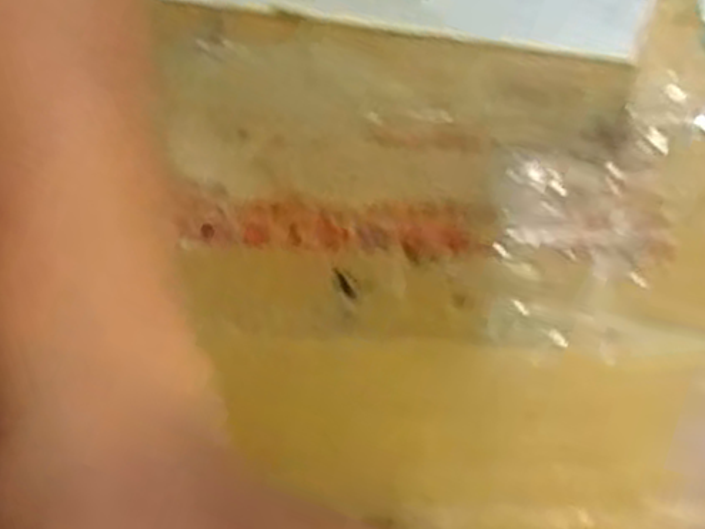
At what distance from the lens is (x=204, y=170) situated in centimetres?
37.2

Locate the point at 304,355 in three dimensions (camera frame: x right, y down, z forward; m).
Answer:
(-0.015, 0.027, 0.337)

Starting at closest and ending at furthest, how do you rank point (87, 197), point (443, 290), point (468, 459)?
point (87, 197) → point (468, 459) → point (443, 290)

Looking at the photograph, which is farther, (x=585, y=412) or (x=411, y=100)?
(x=411, y=100)

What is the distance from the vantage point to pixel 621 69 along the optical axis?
414mm

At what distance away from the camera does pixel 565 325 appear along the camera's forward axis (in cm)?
34.9

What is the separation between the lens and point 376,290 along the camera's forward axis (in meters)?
0.35

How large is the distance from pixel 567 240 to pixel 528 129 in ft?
0.16

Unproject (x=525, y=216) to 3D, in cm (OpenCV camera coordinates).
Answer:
(5.6, -1.6, 37.1)

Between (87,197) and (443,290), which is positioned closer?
(87,197)

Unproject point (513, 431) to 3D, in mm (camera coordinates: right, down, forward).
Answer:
(44, 46, 323)

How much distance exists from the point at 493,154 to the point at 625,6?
70 mm

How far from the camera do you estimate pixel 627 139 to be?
39.5 centimetres

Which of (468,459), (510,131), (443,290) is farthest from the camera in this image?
(510,131)

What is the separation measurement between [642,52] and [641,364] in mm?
131

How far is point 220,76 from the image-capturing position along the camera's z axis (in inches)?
15.61

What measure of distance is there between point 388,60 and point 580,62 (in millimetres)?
70

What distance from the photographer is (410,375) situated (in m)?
0.34

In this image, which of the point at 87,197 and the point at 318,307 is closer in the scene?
the point at 87,197

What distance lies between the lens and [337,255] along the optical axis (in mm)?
357

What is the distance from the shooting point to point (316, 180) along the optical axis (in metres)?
0.38

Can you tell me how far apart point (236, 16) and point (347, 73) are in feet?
0.16
